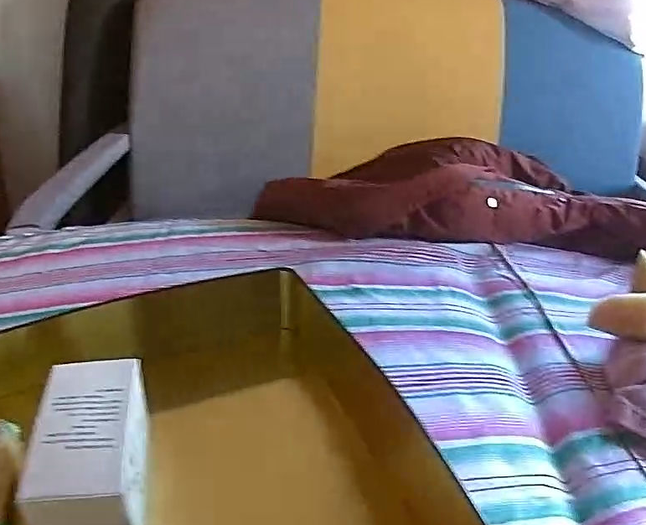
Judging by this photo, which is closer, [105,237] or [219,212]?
[105,237]

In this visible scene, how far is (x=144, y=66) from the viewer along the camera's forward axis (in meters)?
0.971

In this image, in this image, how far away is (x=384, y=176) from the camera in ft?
2.061

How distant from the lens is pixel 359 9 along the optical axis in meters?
0.961

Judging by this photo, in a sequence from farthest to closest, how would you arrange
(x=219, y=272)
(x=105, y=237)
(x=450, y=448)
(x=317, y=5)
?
1. (x=317, y=5)
2. (x=105, y=237)
3. (x=219, y=272)
4. (x=450, y=448)

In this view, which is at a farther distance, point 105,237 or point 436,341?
point 105,237

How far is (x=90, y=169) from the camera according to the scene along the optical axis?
0.822 m

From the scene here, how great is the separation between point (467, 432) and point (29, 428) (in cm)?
27.4

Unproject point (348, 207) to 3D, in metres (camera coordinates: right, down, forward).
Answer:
(0.024, -0.053, 0.496)

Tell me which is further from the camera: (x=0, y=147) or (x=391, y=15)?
(x=0, y=147)

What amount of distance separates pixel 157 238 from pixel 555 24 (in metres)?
0.961

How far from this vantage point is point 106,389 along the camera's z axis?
0.774 ft

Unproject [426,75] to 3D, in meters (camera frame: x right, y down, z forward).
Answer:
(0.202, -0.388, 0.988)

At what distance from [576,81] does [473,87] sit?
24.6 cm

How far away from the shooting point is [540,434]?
302mm

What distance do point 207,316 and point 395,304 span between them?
0.502ft

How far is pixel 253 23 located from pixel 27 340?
85.6 centimetres

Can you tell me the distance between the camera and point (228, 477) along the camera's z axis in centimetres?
25.4

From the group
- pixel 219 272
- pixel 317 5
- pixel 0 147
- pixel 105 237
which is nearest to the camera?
pixel 219 272

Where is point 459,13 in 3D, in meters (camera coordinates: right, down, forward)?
(0.271, -0.537, 0.966)

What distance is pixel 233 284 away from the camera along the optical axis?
34.4 cm

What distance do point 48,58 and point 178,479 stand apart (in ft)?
4.316

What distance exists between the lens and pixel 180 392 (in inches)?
12.32
